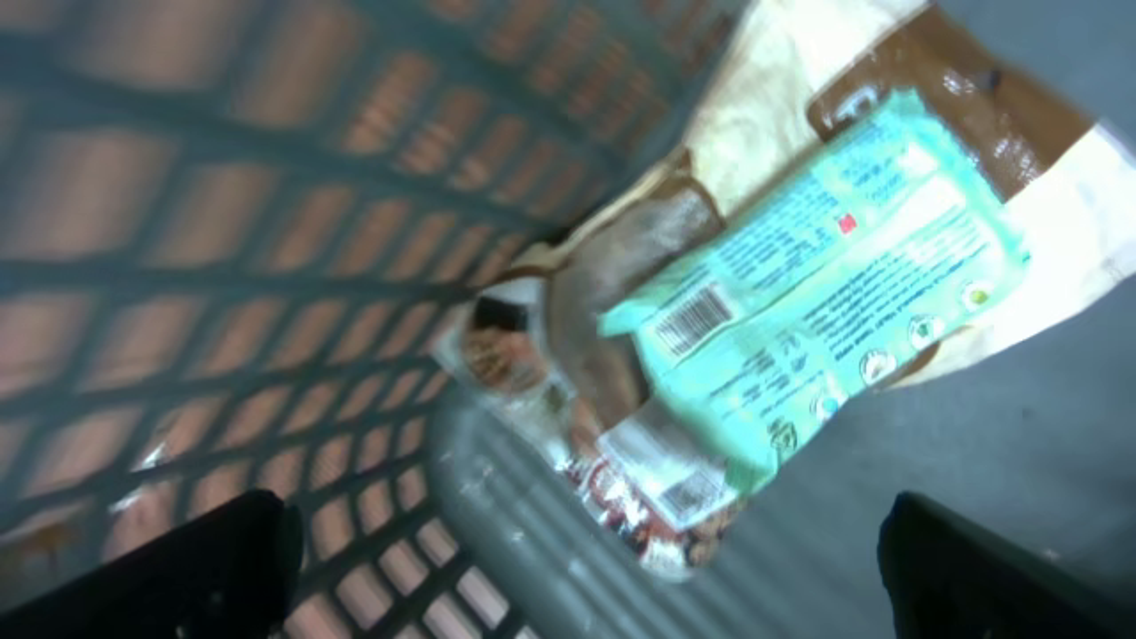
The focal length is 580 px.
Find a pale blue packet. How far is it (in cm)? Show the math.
Location: (865, 260)
Opposite edges: (671, 409), (977, 170)
Size in pixels = sqrt((977 - 671)**2 + (409 - 170)**2) = 388 px
Real size ~ 13.3 cm
Distance from the camera = focal length * real size / size in pixels = 580 * 13.3 / 388 = 19.9 cm
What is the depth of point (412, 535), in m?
0.265
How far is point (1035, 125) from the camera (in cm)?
19.9
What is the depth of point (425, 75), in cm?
13.6
